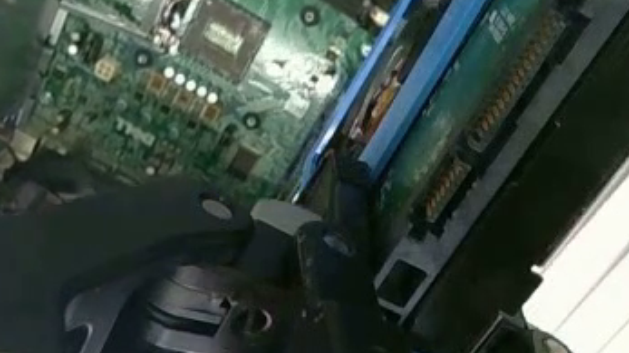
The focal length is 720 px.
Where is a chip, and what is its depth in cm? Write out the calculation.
Pixel: (225, 37)
Edge pixels: (194, 20), (254, 54)
Size in pixels = sqrt((254 - 194)^2 + (54 - 20)^2) = 69 px
True size: about 3.9 cm
Distance from the camera = focal length * true size / size in pixels = 720 * 3.9 / 69 = 40.7 cm
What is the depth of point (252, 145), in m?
0.462
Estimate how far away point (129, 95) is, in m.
0.448
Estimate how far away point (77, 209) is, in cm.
9.4
